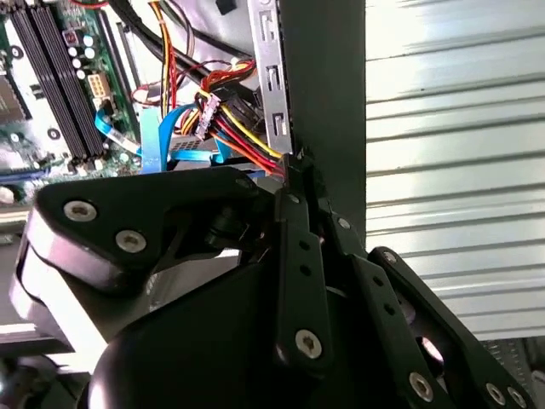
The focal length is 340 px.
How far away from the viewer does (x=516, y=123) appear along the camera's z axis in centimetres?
33.8

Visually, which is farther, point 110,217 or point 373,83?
point 373,83

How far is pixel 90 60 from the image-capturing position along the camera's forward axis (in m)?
0.296

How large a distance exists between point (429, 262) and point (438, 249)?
2.1 centimetres

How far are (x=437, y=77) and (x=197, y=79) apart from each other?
224mm

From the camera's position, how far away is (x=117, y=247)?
7.1cm

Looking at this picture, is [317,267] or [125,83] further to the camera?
[125,83]

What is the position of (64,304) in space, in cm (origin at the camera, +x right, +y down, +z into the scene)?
(-4.5, 2.2, 7.2)

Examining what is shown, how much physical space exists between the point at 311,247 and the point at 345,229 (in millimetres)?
32

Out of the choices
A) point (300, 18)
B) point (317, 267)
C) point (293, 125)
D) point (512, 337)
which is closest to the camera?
point (317, 267)

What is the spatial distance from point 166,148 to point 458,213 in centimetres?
36.3

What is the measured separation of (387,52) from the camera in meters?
0.307

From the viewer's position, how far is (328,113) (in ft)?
0.534

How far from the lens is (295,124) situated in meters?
0.166

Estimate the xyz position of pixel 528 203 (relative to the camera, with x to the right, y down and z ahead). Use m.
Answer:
(0.296, 0.001, 0.384)

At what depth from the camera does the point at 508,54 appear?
306 millimetres

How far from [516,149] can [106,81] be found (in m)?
0.415

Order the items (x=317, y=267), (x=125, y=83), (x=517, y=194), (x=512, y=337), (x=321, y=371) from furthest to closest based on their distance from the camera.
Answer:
(x=512, y=337) → (x=517, y=194) → (x=125, y=83) → (x=317, y=267) → (x=321, y=371)

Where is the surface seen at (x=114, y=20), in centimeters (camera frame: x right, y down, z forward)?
(-13.5, -15.6, 28.6)

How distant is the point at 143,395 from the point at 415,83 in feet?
1.129

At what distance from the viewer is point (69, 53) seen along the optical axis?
11.39 inches

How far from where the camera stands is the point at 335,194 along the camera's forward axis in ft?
0.607

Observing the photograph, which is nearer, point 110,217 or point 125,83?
point 110,217
